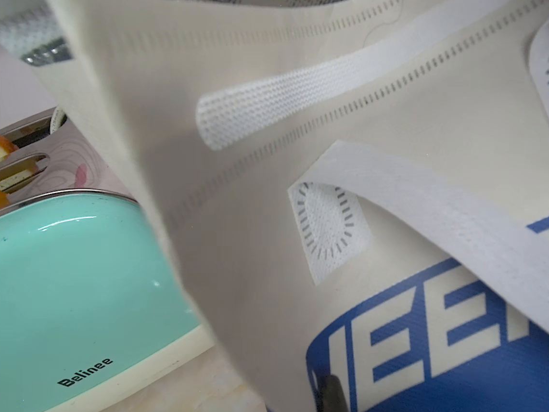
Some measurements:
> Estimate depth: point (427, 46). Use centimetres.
8.5 centimetres.
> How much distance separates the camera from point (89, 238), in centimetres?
Close to 21.4 centimetres.
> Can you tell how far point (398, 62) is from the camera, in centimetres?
Roughly 8.7 centimetres from the viewpoint.
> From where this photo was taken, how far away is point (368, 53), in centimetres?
Roughly 8.6 centimetres from the viewpoint.
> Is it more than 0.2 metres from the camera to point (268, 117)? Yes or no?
No
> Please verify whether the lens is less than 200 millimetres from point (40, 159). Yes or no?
No
